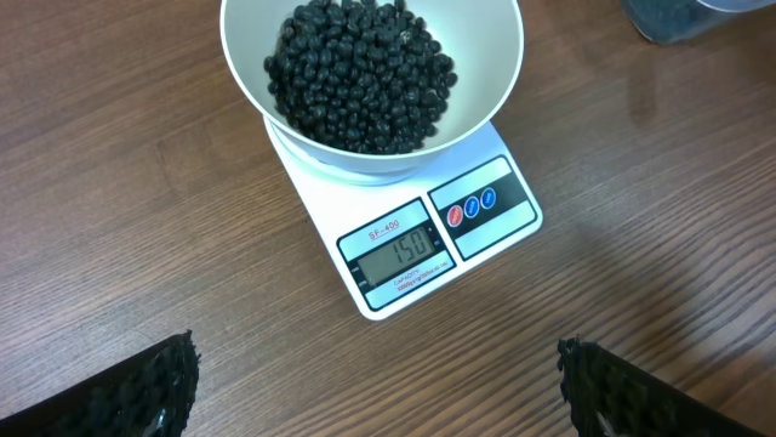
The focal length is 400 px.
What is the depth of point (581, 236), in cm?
30.9
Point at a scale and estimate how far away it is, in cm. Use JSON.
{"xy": [414, 225], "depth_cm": 27.6}
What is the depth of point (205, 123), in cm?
30.1
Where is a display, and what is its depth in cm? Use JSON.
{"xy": [410, 248], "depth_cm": 27.3}
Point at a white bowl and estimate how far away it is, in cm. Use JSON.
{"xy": [475, 28], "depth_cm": 26.3}
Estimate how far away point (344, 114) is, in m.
0.252
